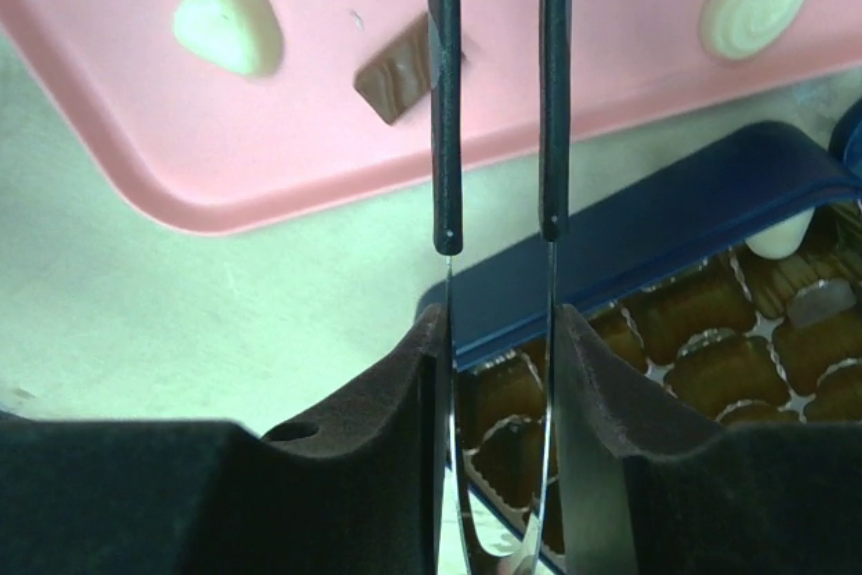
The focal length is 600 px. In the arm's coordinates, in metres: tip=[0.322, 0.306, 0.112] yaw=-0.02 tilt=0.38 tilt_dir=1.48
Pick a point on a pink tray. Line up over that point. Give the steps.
Pink tray: at (231, 152)
Spot straight below the gripper: (497, 164)
Error right in the picture: about -0.101 m
Error up in the picture: about 0.007 m
Picture right, in the arm's axes = (cos(yaw), sin(yaw)) = (cos(-0.02), sin(-0.02)) = (1.000, -0.020)
Picture up, in the arm's axes = (-sin(yaw), cos(yaw)) = (0.020, 1.000)
Move = error right * picture right + error up * picture up = -0.101 * (1.000, -0.020) + 0.007 * (0.020, 1.000) = (-0.101, 0.009) m
Goal = tip + move = (0.322, 0.306) + (-0.101, 0.009) = (0.221, 0.315) m
Length of the move = sqrt((-0.101)^2 + 0.009^2) = 0.101 m
Lined up before moving (within 0.02 m)? 0.101 >= 0.02, so no
